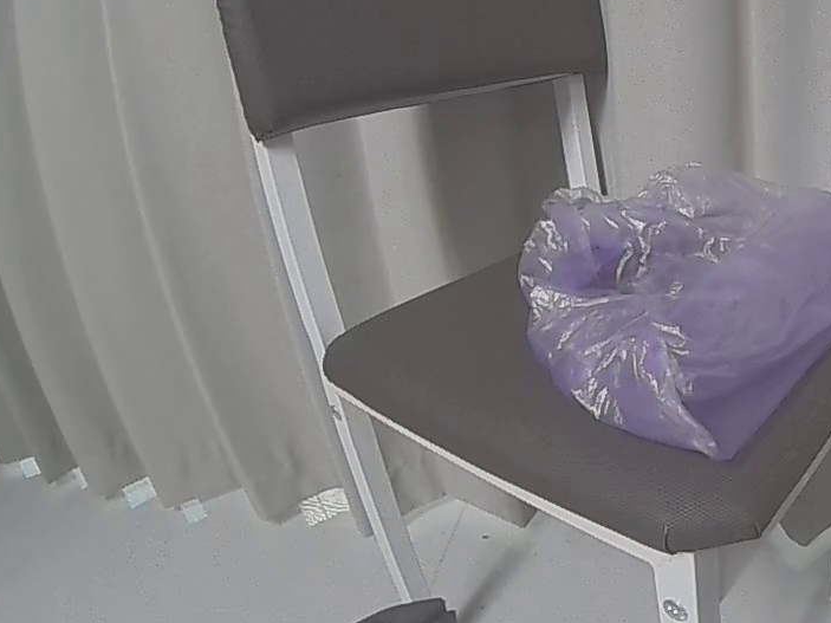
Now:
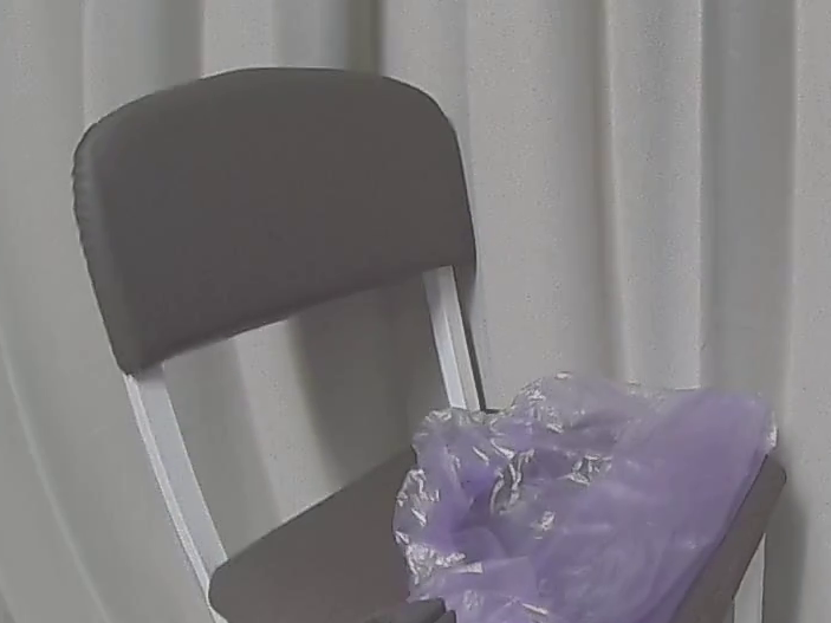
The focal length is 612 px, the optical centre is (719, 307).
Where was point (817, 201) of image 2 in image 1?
out of view
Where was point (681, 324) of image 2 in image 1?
[817, 127]
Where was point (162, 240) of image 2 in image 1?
[299, 7]
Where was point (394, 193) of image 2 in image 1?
out of view
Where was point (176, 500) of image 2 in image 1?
[298, 269]
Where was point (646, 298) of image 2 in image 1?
[780, 106]
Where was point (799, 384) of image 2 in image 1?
out of view
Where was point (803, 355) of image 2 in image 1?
out of view
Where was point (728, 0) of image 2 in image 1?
out of view
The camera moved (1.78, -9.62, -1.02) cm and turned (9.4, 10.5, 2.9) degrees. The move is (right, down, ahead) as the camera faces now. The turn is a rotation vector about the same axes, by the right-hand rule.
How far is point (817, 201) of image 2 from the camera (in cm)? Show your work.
Match in image 1: out of view, so can't triangulate
Depth by eye ≈ 68.2 cm
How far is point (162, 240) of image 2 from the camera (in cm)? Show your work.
Match in image 1: (299, 7)
Lens distortion: too large to triangulate
Depth by eye ≈ 34.2 cm
